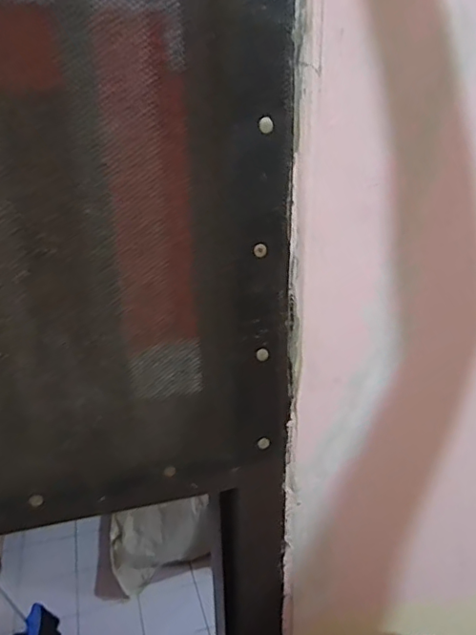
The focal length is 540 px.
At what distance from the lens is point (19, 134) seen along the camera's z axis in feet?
1.076

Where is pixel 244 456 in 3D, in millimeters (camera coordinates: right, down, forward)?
(6, 116, 437)

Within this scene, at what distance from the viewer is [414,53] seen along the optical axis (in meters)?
0.361

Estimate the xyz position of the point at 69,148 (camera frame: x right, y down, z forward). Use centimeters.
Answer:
(-9.9, -9.9, 33.7)

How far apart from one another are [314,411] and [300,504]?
9.6 centimetres

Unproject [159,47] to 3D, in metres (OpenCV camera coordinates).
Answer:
(-0.044, -0.154, 0.329)

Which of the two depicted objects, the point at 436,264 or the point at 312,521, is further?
the point at 312,521

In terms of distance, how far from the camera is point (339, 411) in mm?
447

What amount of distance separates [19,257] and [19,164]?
0.180ft

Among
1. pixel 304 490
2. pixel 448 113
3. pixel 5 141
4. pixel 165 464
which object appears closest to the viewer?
pixel 5 141

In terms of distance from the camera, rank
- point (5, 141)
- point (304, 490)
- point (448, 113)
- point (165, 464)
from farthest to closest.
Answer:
point (304, 490) → point (165, 464) → point (448, 113) → point (5, 141)

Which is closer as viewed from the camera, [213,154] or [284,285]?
[213,154]

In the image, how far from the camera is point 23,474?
39.4 centimetres

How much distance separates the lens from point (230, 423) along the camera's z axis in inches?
16.64

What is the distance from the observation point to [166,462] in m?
0.422

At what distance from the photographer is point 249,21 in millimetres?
337

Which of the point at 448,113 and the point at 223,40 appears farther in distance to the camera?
the point at 448,113

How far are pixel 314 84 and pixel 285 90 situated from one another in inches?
0.74

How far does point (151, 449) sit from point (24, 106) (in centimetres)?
24.2

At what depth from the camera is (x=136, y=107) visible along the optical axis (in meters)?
0.338

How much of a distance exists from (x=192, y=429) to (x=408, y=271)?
0.212m

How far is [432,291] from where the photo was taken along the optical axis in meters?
0.441

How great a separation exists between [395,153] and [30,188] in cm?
24.4
